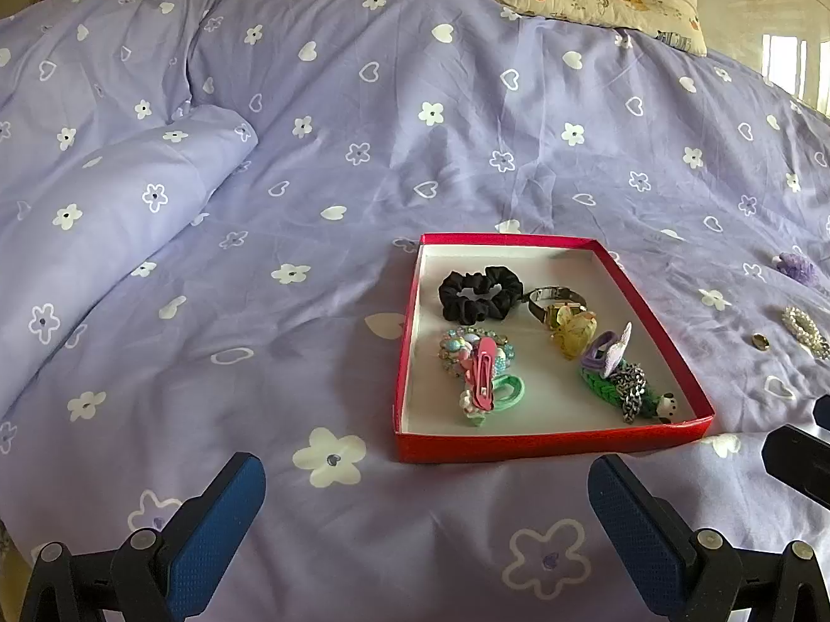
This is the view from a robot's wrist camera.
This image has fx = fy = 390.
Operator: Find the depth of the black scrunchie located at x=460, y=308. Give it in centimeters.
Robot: 33.5 cm or so.
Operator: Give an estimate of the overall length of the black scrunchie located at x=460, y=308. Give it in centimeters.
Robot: 7.8 cm or so.
